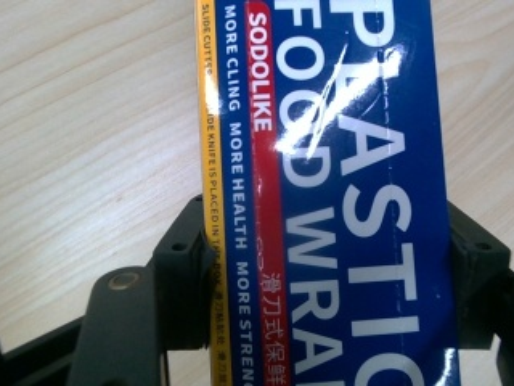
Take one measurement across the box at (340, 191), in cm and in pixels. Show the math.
True size ≈ 5.6 cm
Edges: (204, 198), (444, 186)
Apparent size = sqrt((444 - 204)^2 + (198 - 186)^2) = 240 px
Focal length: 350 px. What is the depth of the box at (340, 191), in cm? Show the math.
Depth = focal length * true size / apparent size = 350 * 5.6 / 240 = 8.2 cm
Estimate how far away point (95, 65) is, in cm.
17.6
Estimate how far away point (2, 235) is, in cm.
16.6
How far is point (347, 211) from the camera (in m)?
0.080
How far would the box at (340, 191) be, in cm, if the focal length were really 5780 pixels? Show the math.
Depth = focal length * true size / apparent size = 5780 * 5.6 / 240 = 134.9 cm
